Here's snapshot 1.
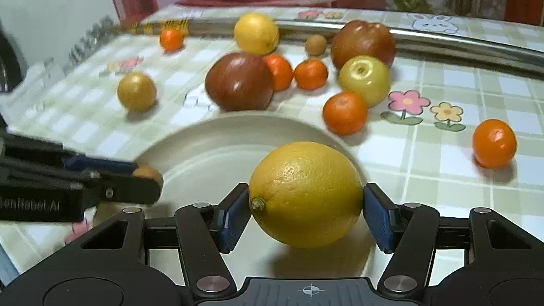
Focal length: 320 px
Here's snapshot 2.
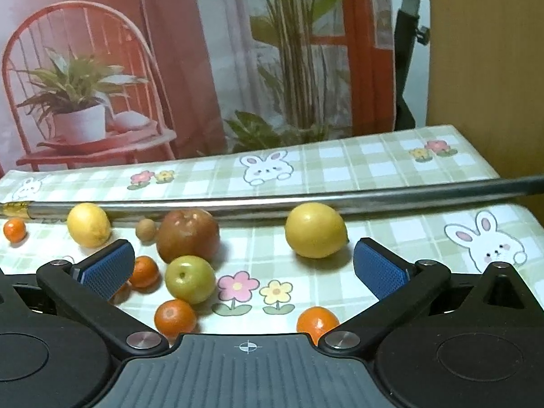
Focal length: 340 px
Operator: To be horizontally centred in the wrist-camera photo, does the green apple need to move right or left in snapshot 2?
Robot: right
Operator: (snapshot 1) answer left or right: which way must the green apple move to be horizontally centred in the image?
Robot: left
